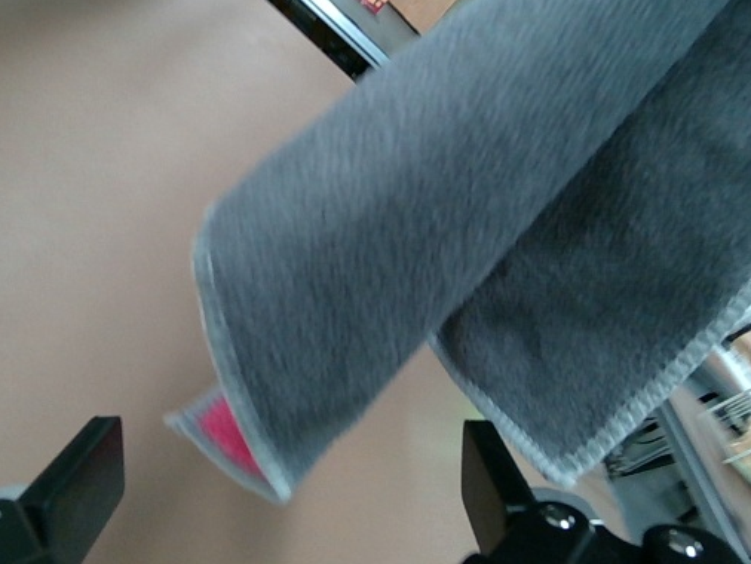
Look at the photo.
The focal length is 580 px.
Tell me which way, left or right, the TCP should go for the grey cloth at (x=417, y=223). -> right
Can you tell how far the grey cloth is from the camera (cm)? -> 13.8 cm
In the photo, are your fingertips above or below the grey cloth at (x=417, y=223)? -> below
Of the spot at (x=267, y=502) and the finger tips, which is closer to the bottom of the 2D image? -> the spot at (x=267, y=502)
